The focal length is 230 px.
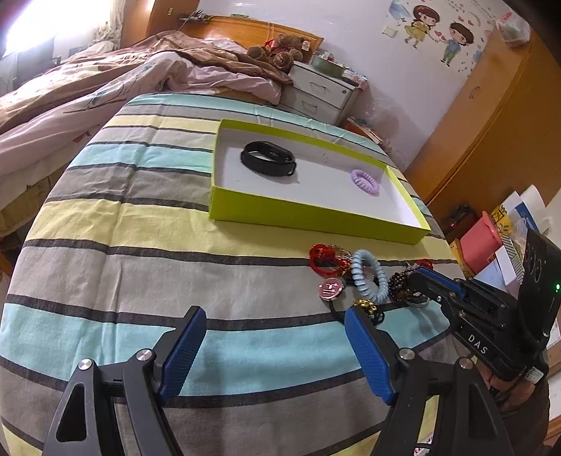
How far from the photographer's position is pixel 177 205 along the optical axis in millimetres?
182

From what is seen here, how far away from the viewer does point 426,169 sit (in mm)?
1102

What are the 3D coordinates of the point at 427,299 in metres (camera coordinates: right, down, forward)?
(0.174, 0.079, 0.214)

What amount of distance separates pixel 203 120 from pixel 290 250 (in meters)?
0.255

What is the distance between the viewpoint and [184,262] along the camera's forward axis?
5.98 inches

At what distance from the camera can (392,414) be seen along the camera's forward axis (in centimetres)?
4.3

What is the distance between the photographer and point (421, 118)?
1.300m

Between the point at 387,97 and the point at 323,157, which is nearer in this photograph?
the point at 323,157

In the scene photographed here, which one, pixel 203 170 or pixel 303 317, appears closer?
pixel 303 317

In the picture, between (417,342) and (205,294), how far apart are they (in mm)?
200

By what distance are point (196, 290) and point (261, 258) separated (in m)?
0.060

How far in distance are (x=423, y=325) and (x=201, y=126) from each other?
385mm

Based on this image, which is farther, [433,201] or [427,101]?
[427,101]

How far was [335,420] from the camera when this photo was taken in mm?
107

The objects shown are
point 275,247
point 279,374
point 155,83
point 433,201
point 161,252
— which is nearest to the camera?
point 279,374

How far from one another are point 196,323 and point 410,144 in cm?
186.2

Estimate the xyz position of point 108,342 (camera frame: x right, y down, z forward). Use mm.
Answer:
(-105, 66, 93)

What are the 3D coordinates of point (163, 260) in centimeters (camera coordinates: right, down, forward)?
(-8.5, 2.2, 14.6)

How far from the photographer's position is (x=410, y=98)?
1.260 meters

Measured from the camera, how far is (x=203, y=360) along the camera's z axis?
0.366 ft

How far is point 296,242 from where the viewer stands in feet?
0.670

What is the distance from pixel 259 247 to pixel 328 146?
21.3cm

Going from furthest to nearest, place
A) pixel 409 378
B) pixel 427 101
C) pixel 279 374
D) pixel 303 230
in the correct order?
pixel 427 101, pixel 303 230, pixel 279 374, pixel 409 378
